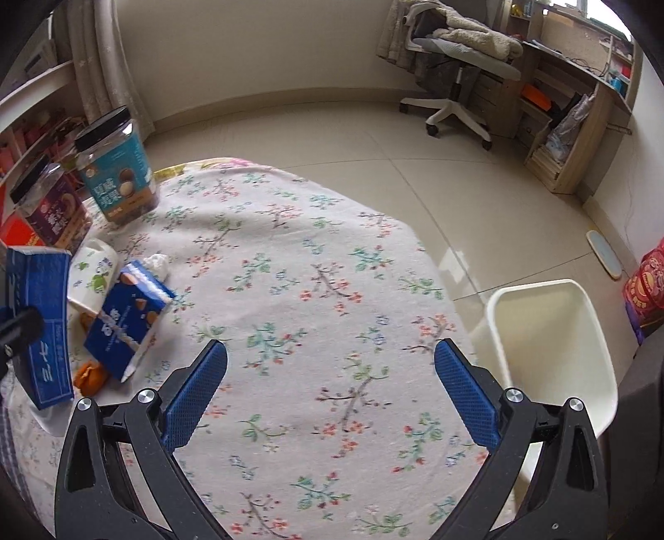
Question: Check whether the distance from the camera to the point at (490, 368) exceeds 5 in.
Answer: yes

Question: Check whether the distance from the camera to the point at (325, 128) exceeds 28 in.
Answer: yes

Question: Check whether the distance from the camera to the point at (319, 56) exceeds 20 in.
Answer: yes

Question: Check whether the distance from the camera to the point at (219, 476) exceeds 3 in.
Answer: yes

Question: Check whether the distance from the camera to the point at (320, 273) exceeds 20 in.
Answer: no

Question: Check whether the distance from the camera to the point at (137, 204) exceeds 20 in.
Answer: no

